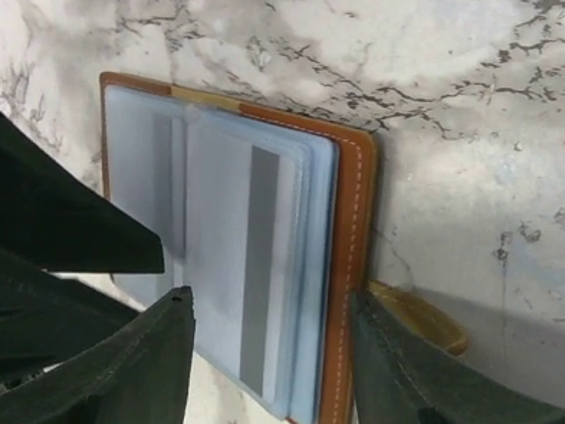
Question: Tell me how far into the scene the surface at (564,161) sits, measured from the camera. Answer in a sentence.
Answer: The surface at (564,161) has a depth from the camera of 11.6 cm.

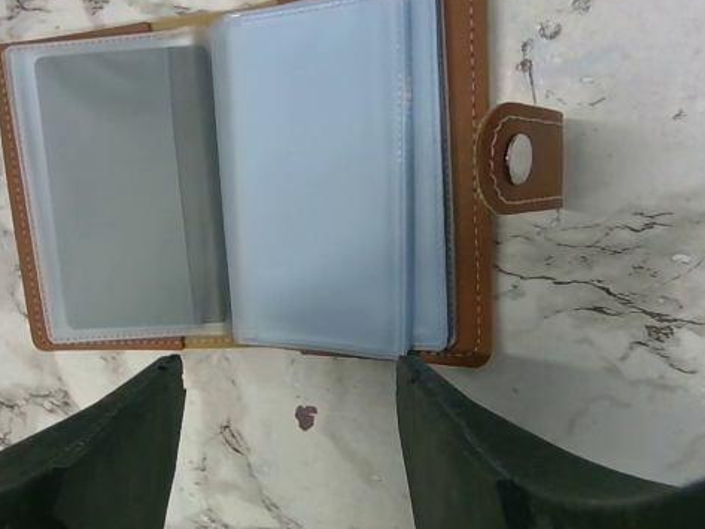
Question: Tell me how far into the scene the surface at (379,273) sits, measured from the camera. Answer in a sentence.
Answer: The surface at (379,273) has a depth from the camera of 15.7 cm.

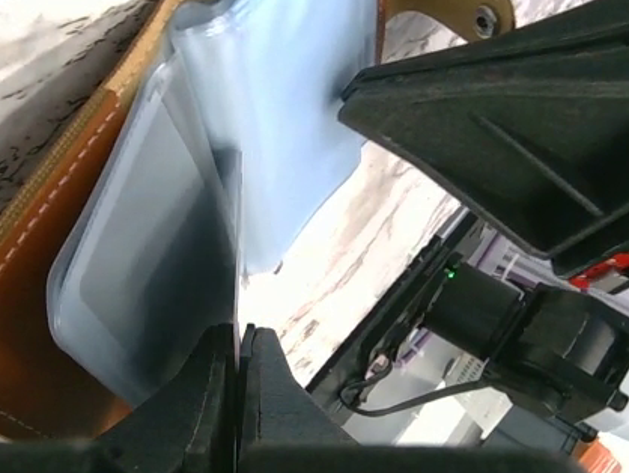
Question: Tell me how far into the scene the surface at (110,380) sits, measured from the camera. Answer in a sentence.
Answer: The surface at (110,380) has a depth from the camera of 10.0 cm.

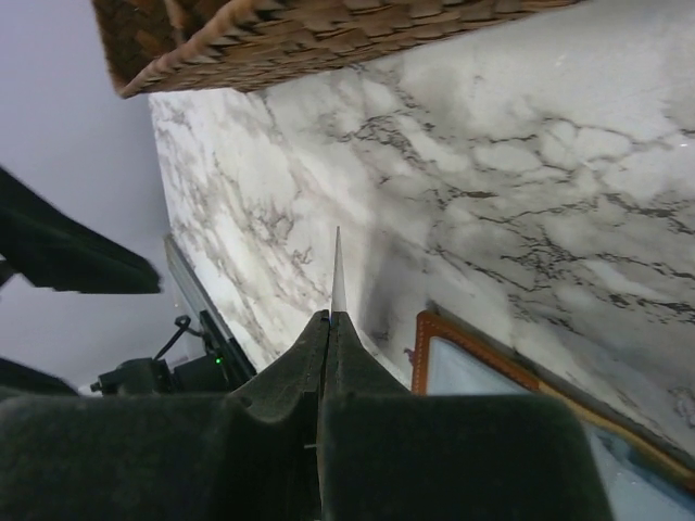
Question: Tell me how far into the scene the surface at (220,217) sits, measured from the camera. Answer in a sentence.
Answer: The surface at (220,217) has a depth from the camera of 41.6 cm.

